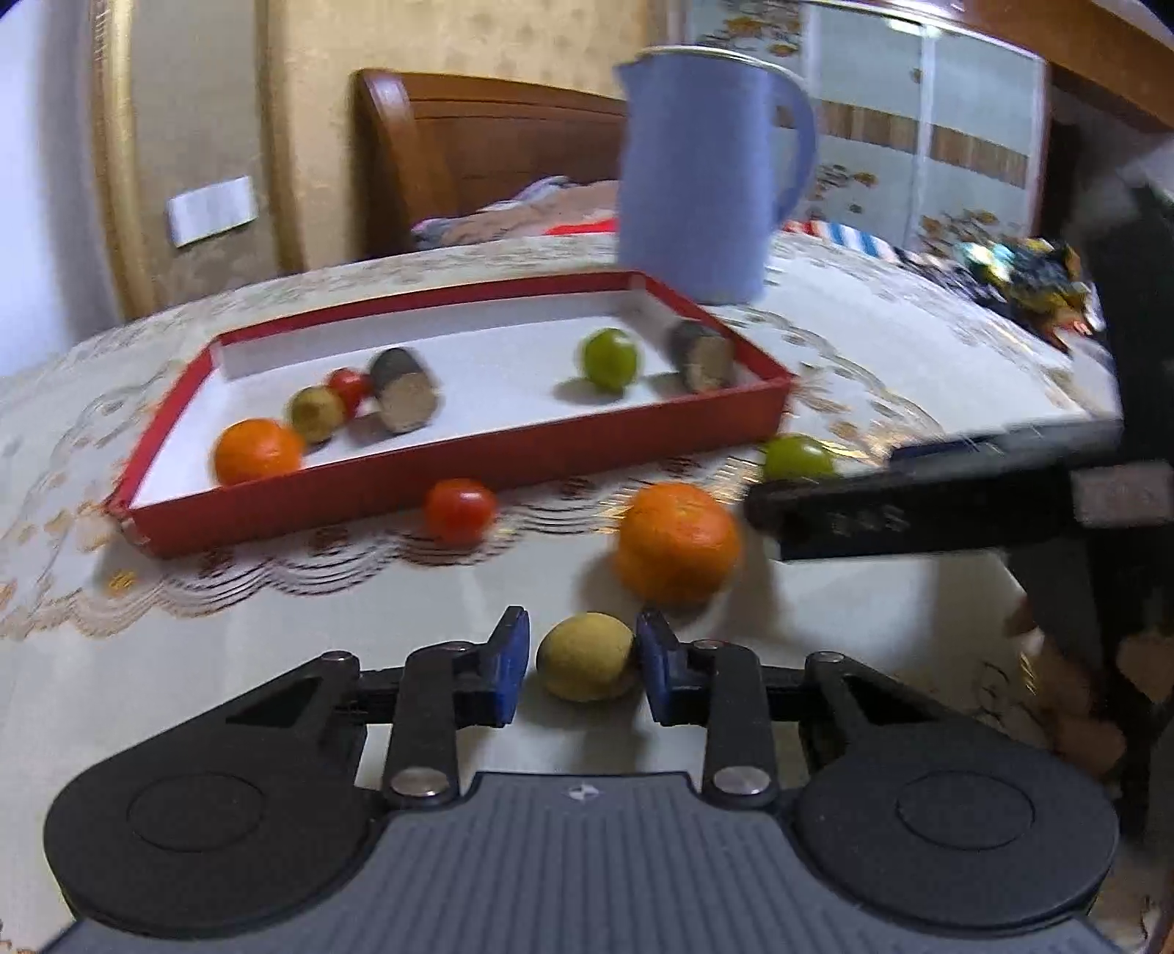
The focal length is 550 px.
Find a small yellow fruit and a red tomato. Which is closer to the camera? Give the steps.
Small yellow fruit: at (587, 657), depth ~ 13.6 cm
Red tomato: at (458, 509), depth ~ 19.8 cm
Comparison: 13.6 < 19.8
Closer: small yellow fruit
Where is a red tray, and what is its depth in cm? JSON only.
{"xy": [472, 468], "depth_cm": 21.9}
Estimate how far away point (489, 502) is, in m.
0.20
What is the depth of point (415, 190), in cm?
107.9
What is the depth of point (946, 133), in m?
2.31
